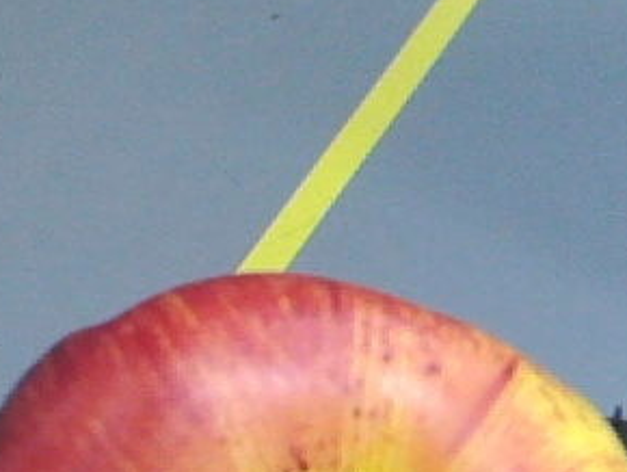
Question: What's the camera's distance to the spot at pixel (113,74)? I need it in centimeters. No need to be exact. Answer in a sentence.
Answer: Relative to the camera, the spot at pixel (113,74) sits at a depth of 162 centimeters.

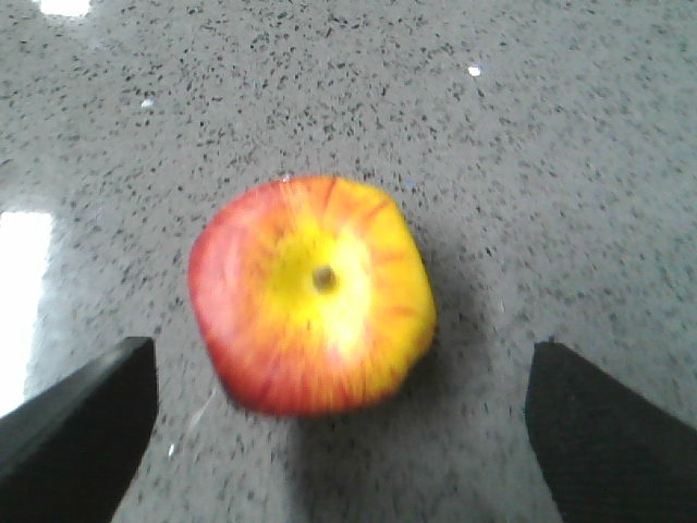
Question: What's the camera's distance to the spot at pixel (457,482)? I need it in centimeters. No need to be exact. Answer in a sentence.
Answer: Relative to the camera, the spot at pixel (457,482) sits at a depth of 19 centimeters.

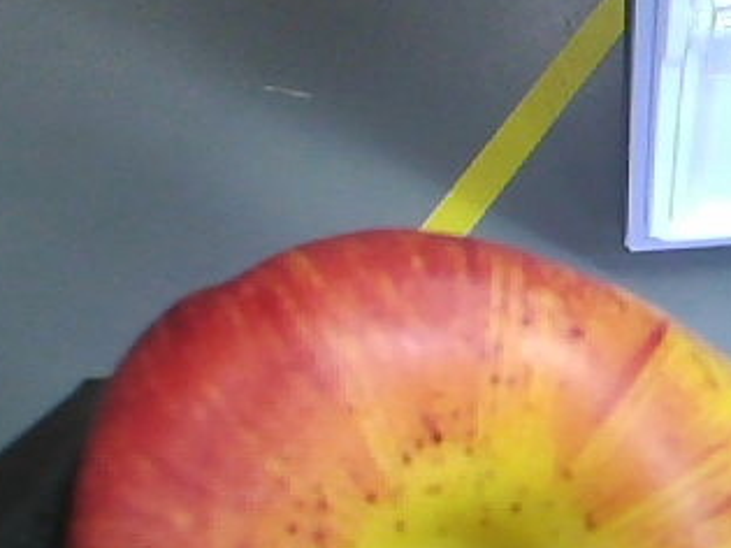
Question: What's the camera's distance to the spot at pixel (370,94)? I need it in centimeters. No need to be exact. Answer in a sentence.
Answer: Relative to the camera, the spot at pixel (370,94) sits at a depth of 148 centimeters.

